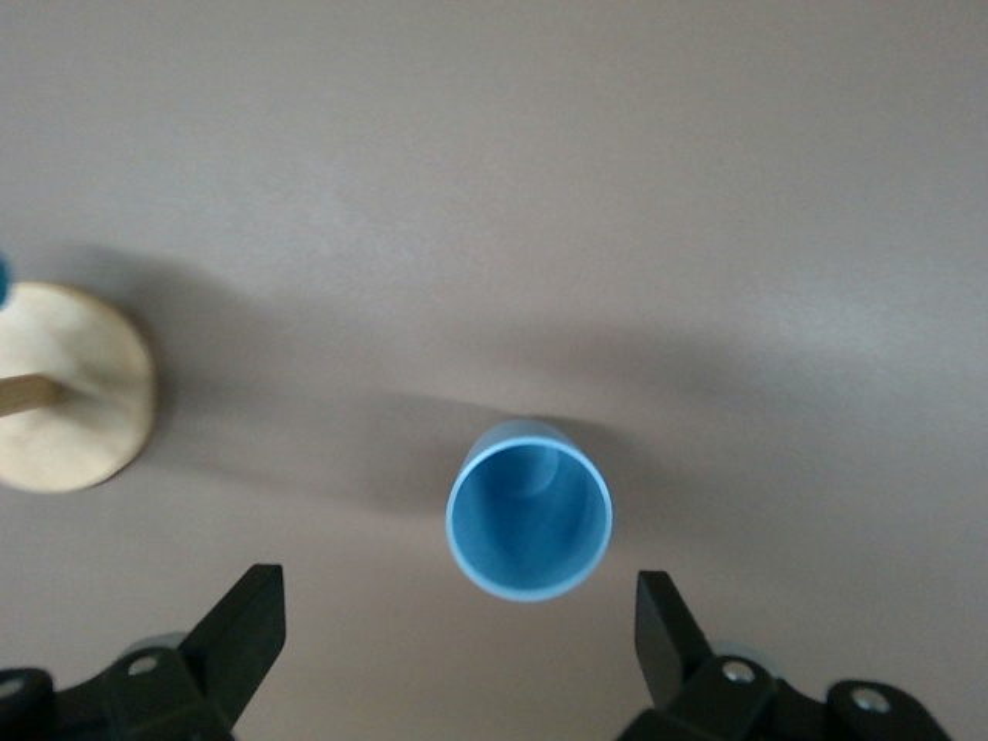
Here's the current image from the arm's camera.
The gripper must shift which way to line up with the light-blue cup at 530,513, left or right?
Confirmed: right.
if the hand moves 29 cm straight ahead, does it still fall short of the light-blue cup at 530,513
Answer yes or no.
no
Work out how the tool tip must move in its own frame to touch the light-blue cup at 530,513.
It's 2.9 cm to the right, 4.1 cm down and 20.5 cm forward.
